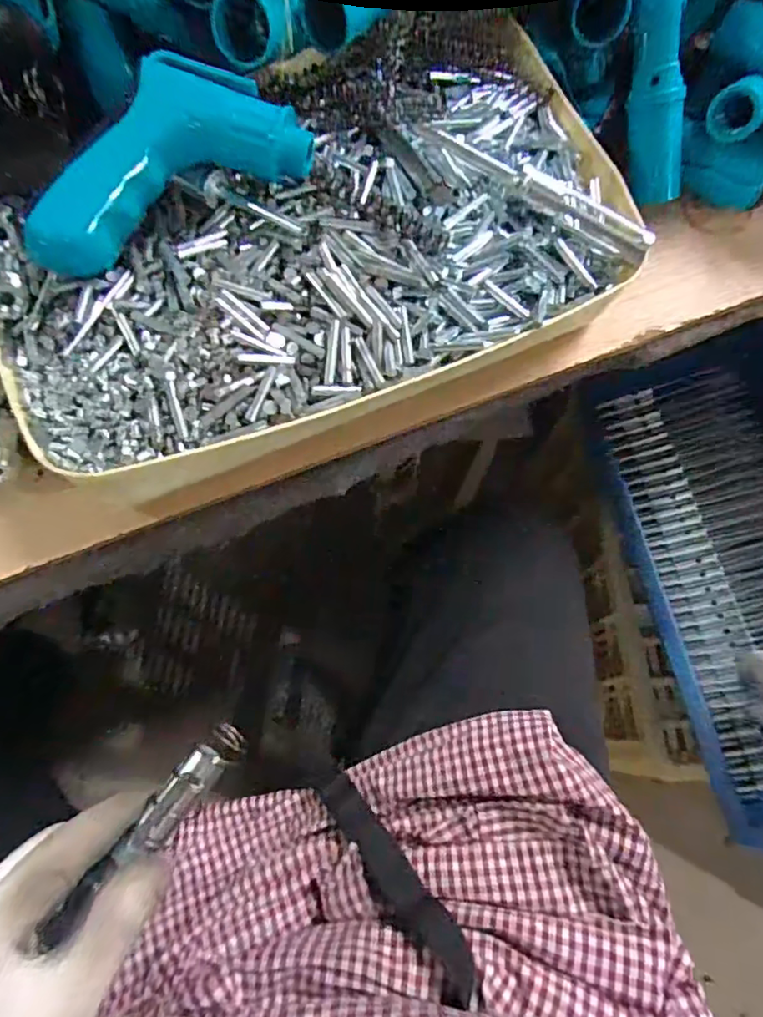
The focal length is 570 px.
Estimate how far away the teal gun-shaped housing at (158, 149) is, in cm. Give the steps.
Edge pixels: (23, 242), (295, 114)
Physical size ≈ 15.4 cm
Apparent size = √((295 − 23)² + (242 − 114)²) = 301 px
Distance = focal length × physical size / apparent size = 570 × 15.4 / 301 = 29.2 cm
